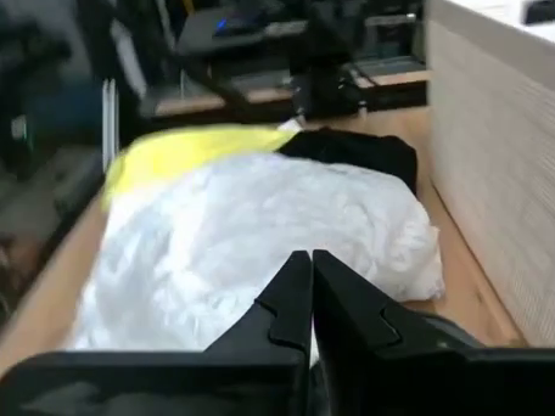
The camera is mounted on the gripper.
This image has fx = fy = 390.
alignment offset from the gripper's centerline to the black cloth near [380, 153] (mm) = 109 right, then 60 down
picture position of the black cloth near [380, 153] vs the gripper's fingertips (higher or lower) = higher
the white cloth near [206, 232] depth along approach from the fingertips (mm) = 224
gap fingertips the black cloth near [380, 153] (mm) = 380
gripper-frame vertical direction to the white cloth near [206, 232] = down
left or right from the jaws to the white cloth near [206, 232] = left
